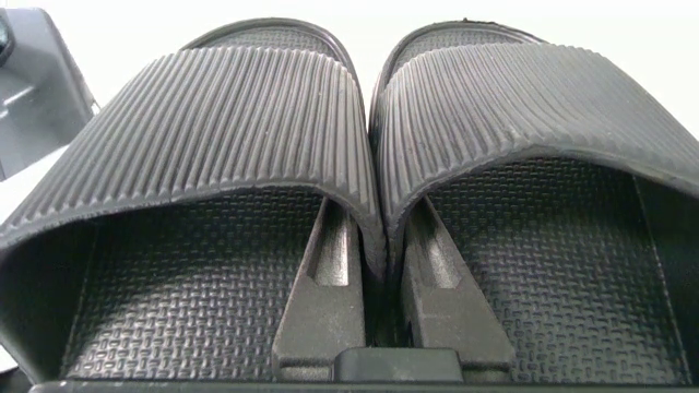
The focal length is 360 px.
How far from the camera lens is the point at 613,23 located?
0.286 m

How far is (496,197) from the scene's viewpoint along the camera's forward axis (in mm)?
109

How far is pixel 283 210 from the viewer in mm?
100

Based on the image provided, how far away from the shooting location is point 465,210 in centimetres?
10.4

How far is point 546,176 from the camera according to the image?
0.111 m

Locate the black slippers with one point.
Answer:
(252, 120)

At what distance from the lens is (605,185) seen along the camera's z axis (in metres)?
0.104

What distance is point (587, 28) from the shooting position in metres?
0.287
